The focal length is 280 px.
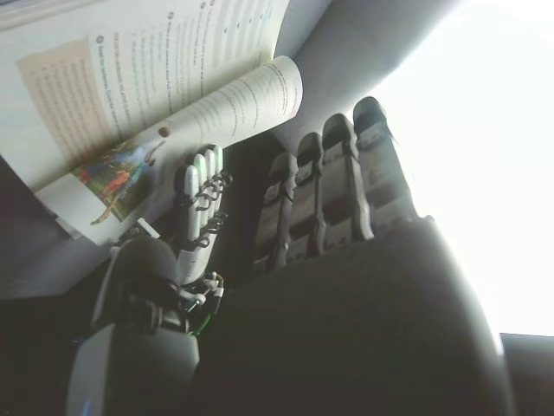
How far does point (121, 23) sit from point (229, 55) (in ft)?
0.480

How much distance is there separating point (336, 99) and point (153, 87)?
1.277ft

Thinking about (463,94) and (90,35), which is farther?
(463,94)

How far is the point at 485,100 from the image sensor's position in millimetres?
426

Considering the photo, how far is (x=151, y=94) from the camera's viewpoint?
26.8 cm

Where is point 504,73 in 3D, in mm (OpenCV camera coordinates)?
(294, -209, 396)

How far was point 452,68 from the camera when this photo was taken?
428 millimetres

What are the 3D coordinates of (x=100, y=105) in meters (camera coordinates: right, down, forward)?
(-0.160, -0.095, 0.232)

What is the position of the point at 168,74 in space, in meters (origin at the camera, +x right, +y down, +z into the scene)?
(-0.119, -0.136, 0.264)

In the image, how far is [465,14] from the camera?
1.254 ft

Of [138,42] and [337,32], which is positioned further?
[337,32]

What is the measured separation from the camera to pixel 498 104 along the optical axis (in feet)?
1.377

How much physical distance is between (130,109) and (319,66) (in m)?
0.398

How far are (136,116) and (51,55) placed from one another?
10.9cm

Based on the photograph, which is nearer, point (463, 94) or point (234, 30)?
point (234, 30)

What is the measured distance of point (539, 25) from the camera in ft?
1.162

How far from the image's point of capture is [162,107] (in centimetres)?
29.5

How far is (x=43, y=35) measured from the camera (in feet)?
0.509

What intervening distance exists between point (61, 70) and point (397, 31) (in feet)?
1.479

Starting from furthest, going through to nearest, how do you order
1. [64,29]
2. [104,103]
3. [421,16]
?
[421,16], [104,103], [64,29]

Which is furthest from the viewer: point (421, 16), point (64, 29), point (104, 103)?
point (421, 16)

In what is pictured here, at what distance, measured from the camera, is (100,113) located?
238mm

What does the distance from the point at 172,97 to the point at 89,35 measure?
4.75 inches
